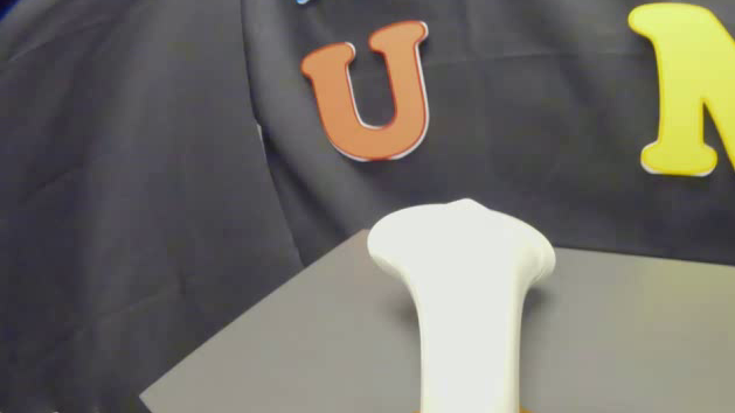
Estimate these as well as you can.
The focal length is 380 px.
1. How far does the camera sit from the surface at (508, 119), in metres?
Approximately 0.556m.
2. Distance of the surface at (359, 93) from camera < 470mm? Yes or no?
No.
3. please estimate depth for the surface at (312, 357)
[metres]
Approximately 0.239m.
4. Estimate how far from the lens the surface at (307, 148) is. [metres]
Approximately 0.806m.
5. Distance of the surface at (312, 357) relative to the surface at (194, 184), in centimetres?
Approximately 65.9cm.
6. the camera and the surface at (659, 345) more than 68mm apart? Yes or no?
Yes.
